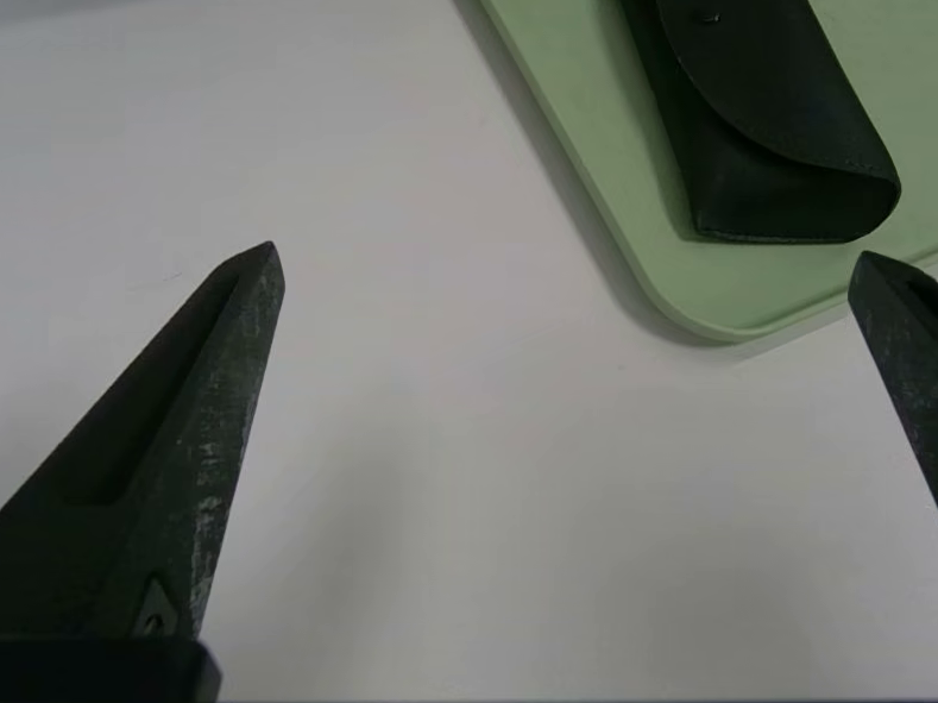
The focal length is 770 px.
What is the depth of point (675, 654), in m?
0.223
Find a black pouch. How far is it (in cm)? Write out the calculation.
Position in the image: (787, 173)
Edges: (659, 111), (822, 33)
Span in the image = √((822 - 659)² + (111 - 33)²) = 181 px
Physical span ≈ 6.7 cm
Distance from the camera = focal length · physical span / span in the image = 770 · 6.7 / 181 = 28.5 cm
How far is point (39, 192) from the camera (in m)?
0.258
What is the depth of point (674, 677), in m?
0.221
